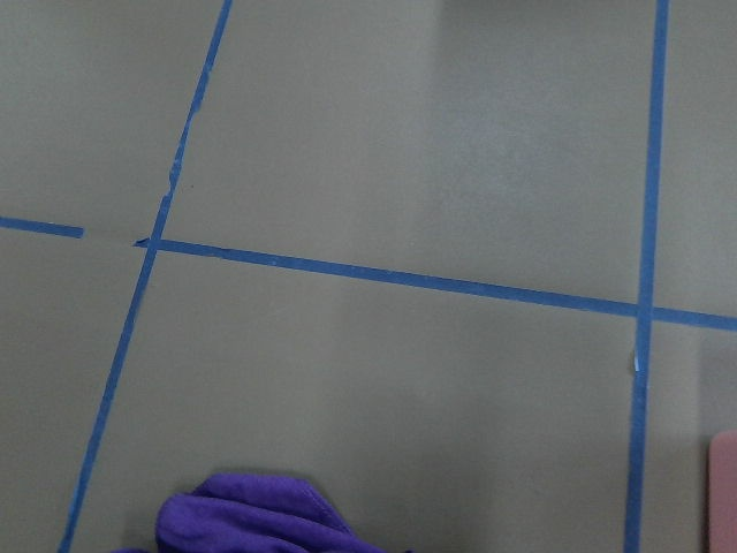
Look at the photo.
### depth from camera for the spot at pixel (147, 297)
Reply in plain English.
From where the picture was taken, the spot at pixel (147, 297) is about 18 in away.

### I want to know how far the spot at pixel (303, 61) is from the camera. Reply in plain English.
By my estimate, the spot at pixel (303, 61) is 20 in from the camera.

### How far is the spot at pixel (296, 447) from where the picture was taken? Reply in plain English.
The z-distance from the camera to the spot at pixel (296, 447) is 16 in.

### The spot at pixel (174, 176) is how far from the camera? Reply in plain English.
The spot at pixel (174, 176) lies at roughly 19 in from the camera.

